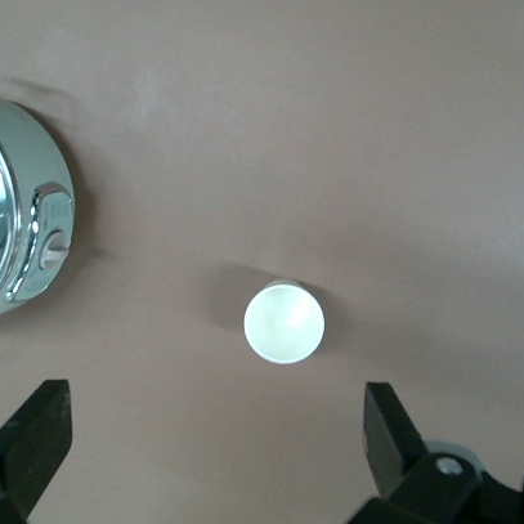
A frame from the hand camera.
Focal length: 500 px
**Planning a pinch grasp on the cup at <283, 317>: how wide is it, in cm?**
It's about 7.7 centimeters across.

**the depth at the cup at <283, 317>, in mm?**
487 millimeters.

